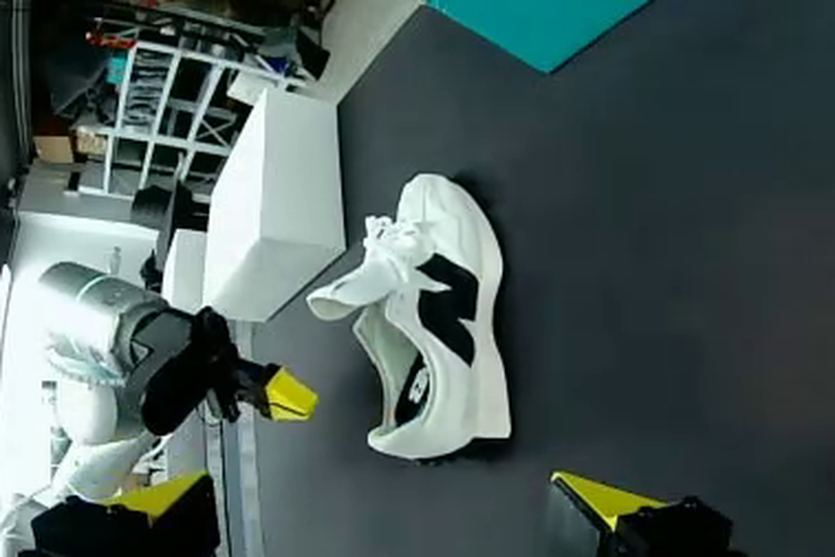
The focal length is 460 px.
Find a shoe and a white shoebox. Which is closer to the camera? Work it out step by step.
Shoe: pixel (426, 282), depth ≈ 40.8 cm
White shoebox: pixel (274, 216), depth ≈ 64.5 cm
Depths: 40.8 < 64.5
Answer: shoe
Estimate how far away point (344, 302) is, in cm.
37.9
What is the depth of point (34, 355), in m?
3.710
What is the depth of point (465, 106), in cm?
49.5
